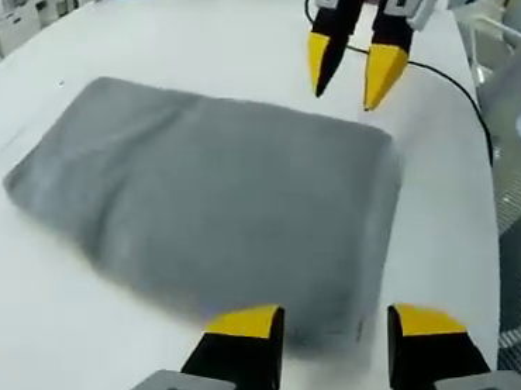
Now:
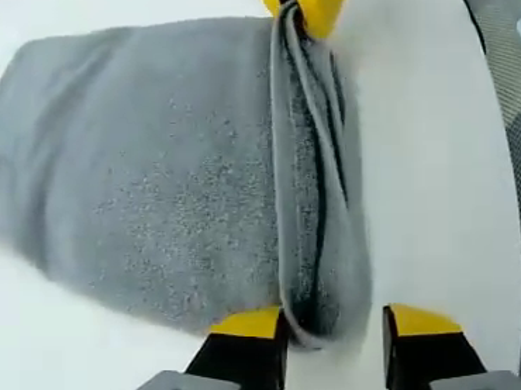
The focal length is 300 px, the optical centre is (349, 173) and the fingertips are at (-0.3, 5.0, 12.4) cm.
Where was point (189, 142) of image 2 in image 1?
[250, 193]
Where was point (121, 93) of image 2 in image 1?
[191, 148]
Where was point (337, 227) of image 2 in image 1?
[356, 273]
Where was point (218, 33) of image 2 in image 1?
[281, 116]
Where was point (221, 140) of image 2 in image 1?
[279, 194]
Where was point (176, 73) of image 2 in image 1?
[239, 143]
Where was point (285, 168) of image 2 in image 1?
[328, 220]
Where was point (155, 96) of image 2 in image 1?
[221, 152]
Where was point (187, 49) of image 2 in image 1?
[252, 123]
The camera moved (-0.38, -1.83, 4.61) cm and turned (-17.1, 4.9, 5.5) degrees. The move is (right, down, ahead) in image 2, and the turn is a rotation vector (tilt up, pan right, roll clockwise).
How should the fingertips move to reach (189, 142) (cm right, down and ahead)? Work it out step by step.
In image 1: (250, 193)
Lens distortion: too large to triangulate
Depth by eye ≈ 14.2 cm
Right of the camera ≈ -8.4 cm
Down from the camera ≈ -1.6 cm
From the fingertips = (right, down, depth) - fingertips = (-8.4, -1.6, 14.2) - (-0.3, 5.0, 12.4) = (-8.1, -6.6, 1.8) cm
Between the fingers? no
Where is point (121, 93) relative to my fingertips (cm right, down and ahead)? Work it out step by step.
In image 1: (191, 148)
Lens distortion: too large to triangulate
Depth by eye ≈ 15.0 cm
Right of the camera ≈ -14.9 cm
Down from the camera ≈ -5.2 cm
From the fingertips = (right, down, depth) - fingertips = (-14.9, -5.2, 15.0) - (-0.3, 5.0, 12.4) = (-14.6, -10.2, 2.6) cm
Between the fingers? no
